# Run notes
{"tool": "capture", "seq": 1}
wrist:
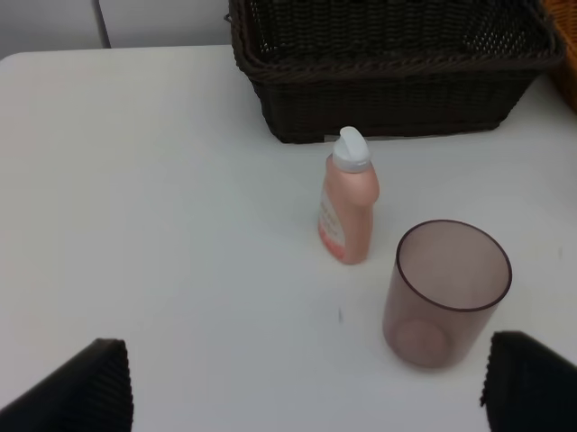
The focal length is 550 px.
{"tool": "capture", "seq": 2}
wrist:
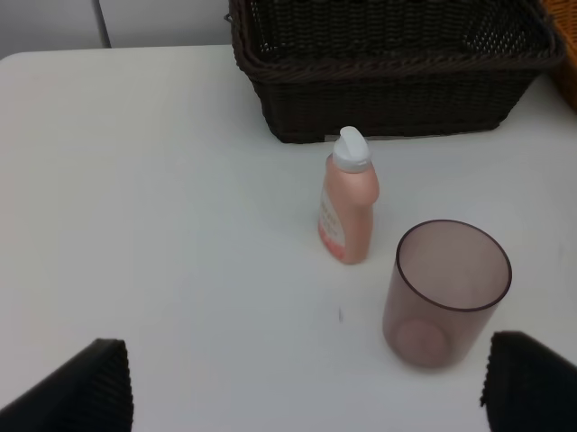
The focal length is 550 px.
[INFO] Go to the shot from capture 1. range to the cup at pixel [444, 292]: 40.5 cm
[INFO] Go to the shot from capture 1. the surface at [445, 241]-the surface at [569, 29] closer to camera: the surface at [445, 241]
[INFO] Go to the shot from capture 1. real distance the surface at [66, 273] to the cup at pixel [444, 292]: 30.2 cm
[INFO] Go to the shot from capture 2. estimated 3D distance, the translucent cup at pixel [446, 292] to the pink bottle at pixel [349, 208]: 9.4 cm
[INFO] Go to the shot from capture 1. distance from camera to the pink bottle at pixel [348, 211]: 41.7 cm
